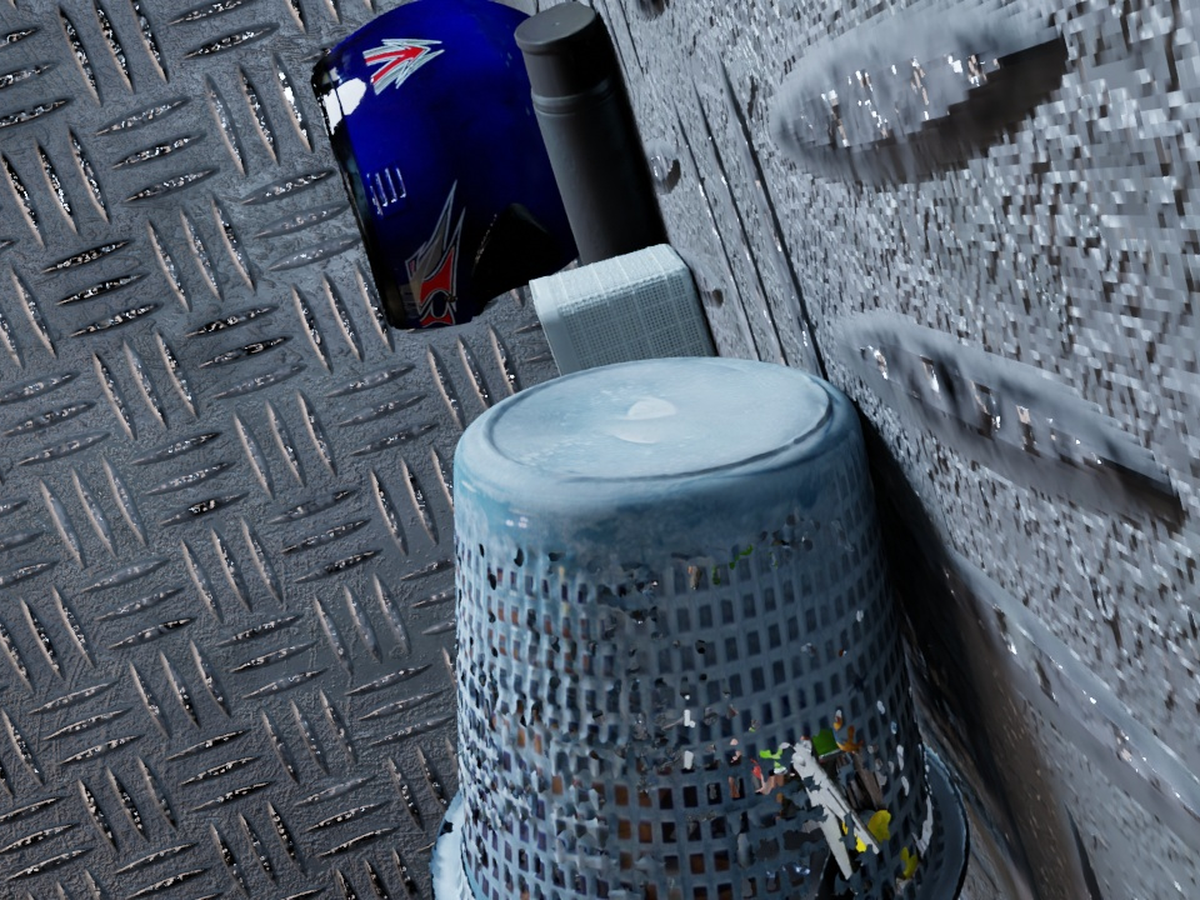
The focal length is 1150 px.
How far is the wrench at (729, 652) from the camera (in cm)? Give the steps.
Edge pixels: (718, 561), (729, 766)
True size across the view ≈ 16.8 cm
Apparent size = √((729 - 718)² + (766 - 561)²) = 205 px
Depth = focal length × true size / apparent size = 1150 × 16.8 / 205 = 94.2 cm
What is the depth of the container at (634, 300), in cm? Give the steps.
Edge pixels: (546, 340), (698, 296)
True size across the view ≈ 11.6 cm
Apparent size = √((698 - 546)² + (340 - 296)²) = 158 px
Depth = focal length × true size / apparent size = 1150 × 11.6 / 158 = 84.4 cm
